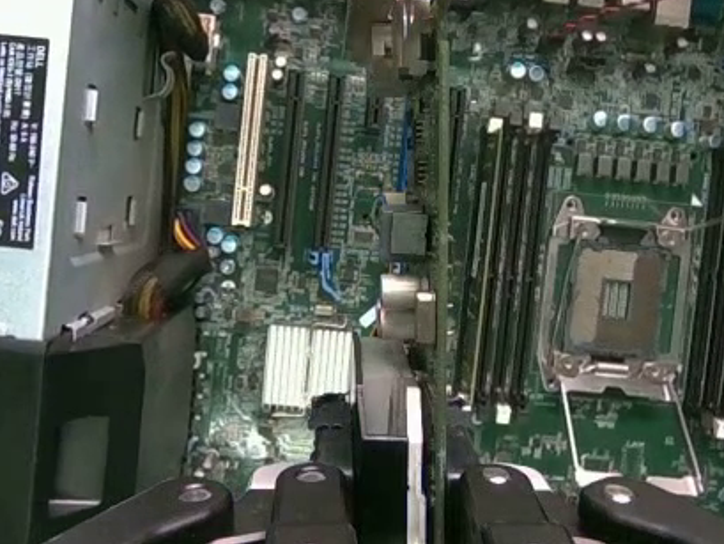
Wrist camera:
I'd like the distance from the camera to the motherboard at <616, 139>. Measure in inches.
14.3 inches
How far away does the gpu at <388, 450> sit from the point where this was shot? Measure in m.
0.120 metres
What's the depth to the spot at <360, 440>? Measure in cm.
12.2 centimetres
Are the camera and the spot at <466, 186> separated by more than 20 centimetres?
Yes
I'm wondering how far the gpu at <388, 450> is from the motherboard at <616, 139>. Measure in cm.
29.3 centimetres
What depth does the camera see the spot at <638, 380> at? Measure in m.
0.368 metres
